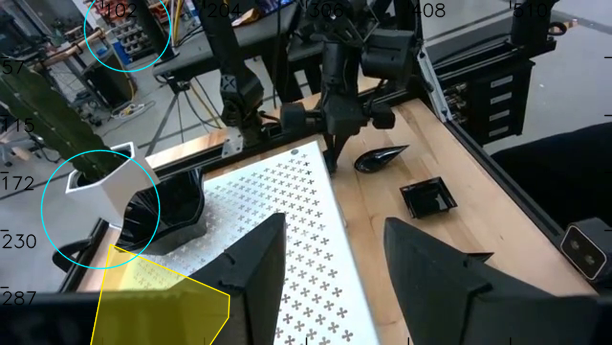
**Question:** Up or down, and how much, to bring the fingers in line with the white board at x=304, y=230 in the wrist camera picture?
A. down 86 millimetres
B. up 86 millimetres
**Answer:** A. down 86 millimetres

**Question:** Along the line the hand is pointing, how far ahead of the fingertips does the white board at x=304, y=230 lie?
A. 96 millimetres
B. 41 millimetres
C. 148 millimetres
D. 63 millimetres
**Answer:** C. 148 millimetres

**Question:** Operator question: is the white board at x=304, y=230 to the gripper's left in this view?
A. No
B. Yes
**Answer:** B. Yes

